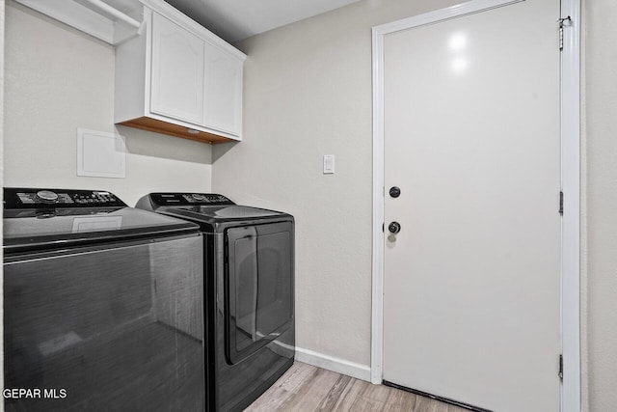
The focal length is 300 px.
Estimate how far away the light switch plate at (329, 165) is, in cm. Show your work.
Opposite edges: (329, 154), (329, 174)
Physical size ≈ 13.2 cm
Size in pixels = 174 - 154 = 20 px
Depth = focal length * physical size / size in pixels = 300 * 13.2 / 20 = 198.0 cm
